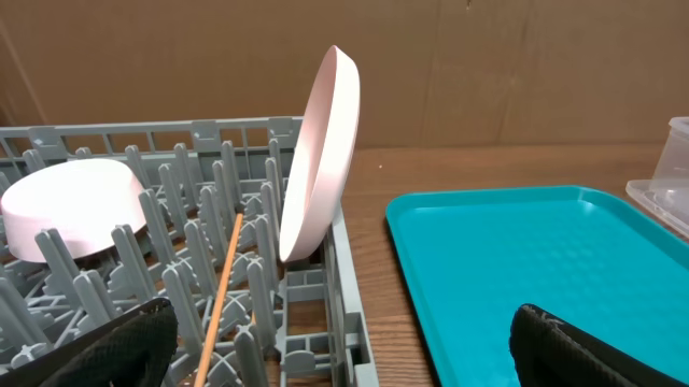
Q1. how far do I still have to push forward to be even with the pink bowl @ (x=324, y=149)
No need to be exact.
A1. 13 cm along the approach axis.

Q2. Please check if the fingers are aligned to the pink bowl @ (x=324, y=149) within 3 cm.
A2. yep

